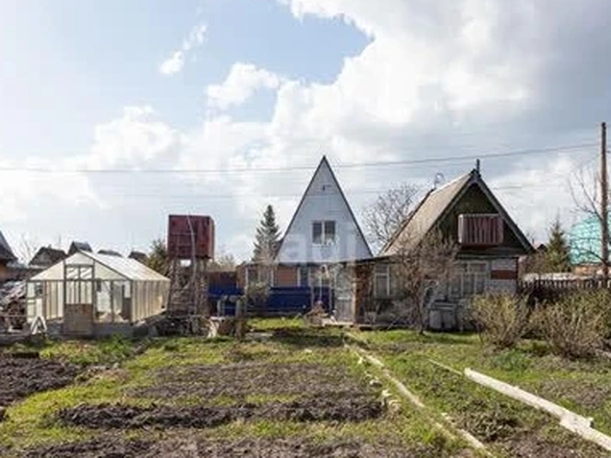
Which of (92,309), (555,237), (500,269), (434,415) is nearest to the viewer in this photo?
(434,415)

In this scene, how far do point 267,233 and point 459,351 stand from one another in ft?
170

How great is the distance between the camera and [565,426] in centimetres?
730

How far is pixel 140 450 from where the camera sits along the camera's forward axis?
21.8 feet

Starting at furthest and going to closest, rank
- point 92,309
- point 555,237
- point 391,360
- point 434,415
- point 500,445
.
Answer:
point 555,237, point 92,309, point 391,360, point 434,415, point 500,445

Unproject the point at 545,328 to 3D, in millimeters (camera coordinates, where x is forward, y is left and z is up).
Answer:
(15790, -5912, -2464)

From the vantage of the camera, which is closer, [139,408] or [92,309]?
[139,408]

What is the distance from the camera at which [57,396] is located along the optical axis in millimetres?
10546

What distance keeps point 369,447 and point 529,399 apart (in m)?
3.18

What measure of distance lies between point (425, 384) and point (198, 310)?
54.1 ft

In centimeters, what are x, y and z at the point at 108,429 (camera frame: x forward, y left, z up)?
(784, 245, -251)

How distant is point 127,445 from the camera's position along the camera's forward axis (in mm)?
6780

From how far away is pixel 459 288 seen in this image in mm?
25625

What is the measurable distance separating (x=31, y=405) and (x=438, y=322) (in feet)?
56.9

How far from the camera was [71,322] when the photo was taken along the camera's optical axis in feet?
69.9

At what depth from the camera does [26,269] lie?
134ft

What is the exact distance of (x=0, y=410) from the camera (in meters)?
8.84

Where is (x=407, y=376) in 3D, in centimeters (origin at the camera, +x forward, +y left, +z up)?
(1153, -185, -268)

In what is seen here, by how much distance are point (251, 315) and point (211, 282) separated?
7.38m

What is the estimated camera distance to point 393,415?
8.53 m

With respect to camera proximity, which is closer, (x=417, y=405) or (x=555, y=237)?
(x=417, y=405)

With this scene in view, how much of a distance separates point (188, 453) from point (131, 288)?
1703cm

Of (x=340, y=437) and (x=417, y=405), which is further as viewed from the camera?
(x=417, y=405)
